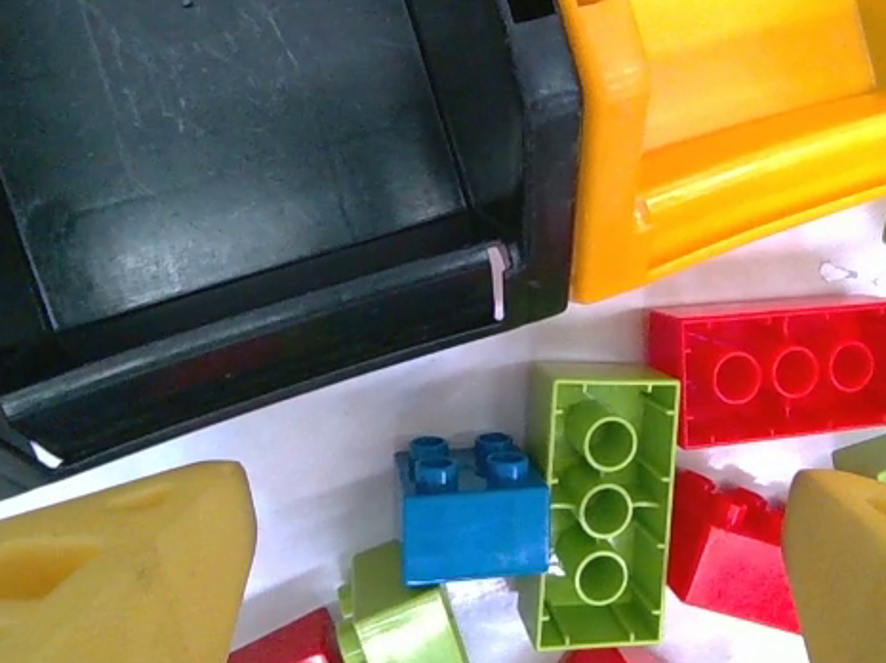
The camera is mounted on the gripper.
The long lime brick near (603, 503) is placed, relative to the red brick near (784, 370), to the left in this shot.
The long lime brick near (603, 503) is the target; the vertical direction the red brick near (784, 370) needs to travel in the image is down.
